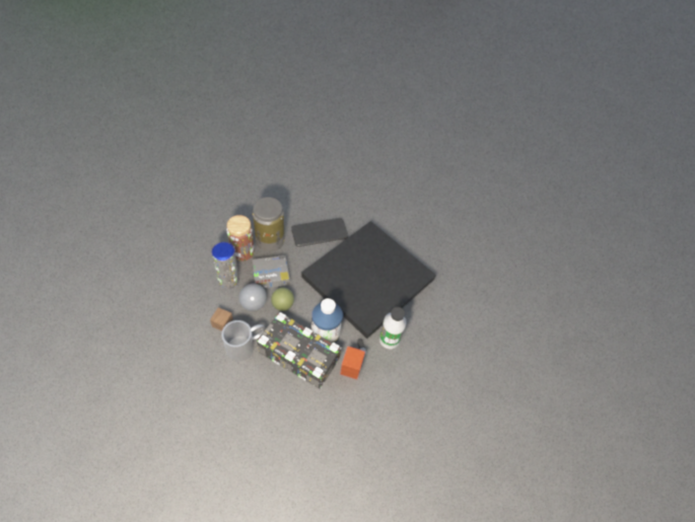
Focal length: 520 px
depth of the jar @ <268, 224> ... 1.30 meters
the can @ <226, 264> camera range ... 1.23 meters
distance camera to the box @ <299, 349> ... 1.17 meters
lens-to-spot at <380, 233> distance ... 1.43 meters
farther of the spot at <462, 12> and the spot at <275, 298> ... the spot at <462, 12>
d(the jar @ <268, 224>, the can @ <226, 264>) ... 0.15 meters
